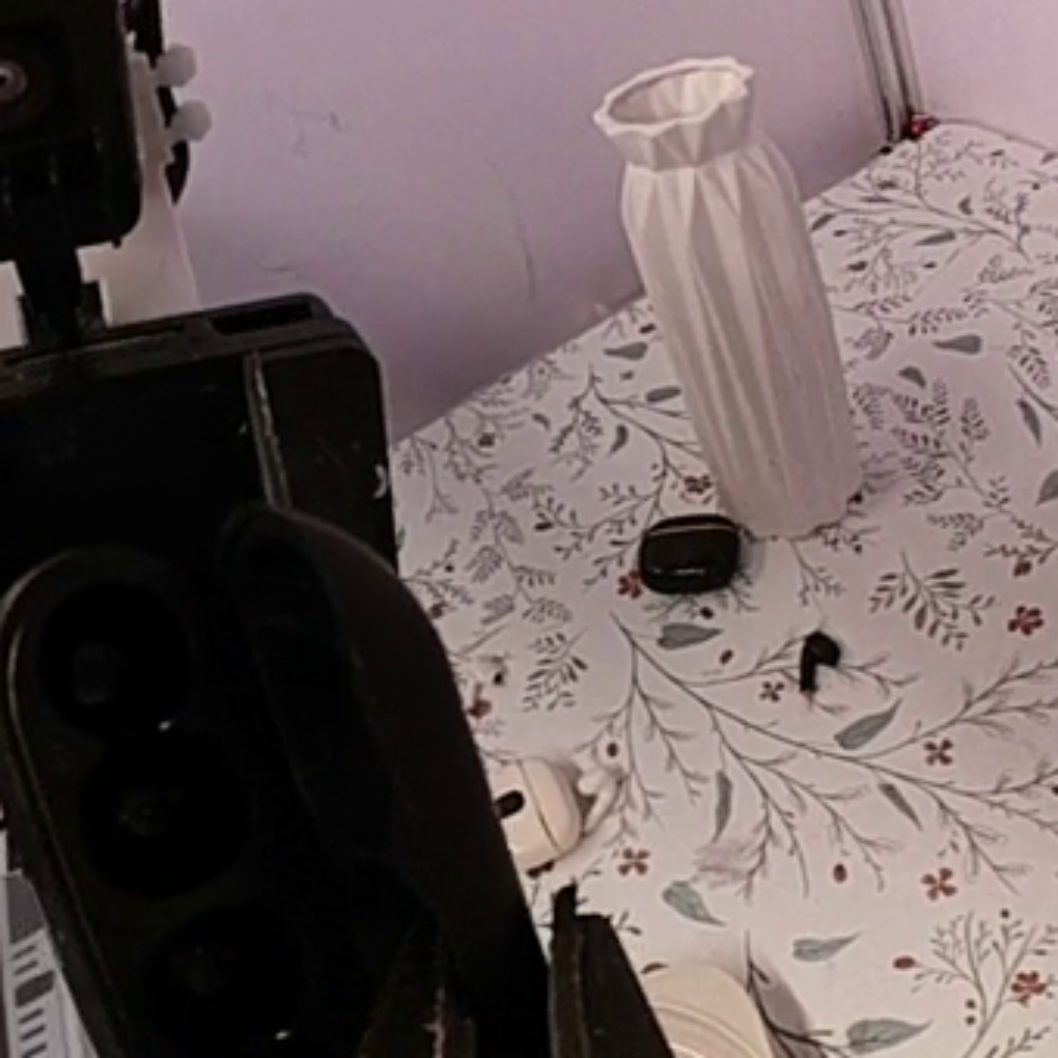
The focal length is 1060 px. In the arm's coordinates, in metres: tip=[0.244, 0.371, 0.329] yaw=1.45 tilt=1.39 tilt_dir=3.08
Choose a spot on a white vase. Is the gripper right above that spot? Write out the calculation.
White vase: at (714, 216)
Where the gripper would land: (512, 957)
Offset right in the picture ≈ 0.053 m
Offset up in the picture ≈ 0.350 m
Picture right, in the arm's axes = (cos(yaw), sin(yaw)) = (cos(1.45), sin(1.45)) = (0.121, 0.993)
Picture up, in the arm's axes = (-sin(yaw), cos(yaw)) = (-0.993, 0.121)
Move = offset right × picture right + offset up × picture up = 0.053 × (0.121, 0.993) + 0.350 × (-0.993, 0.121) = (-0.341, 0.095) m
Target = tip + move = (0.244, 0.371) + (-0.341, 0.095) = (-0.097, 0.466) m
Length of the move = √((-0.341)² + 0.095²) = 0.354 m
Lined up (within 0.02 m)? 0.354 ≥ 0.02, so no
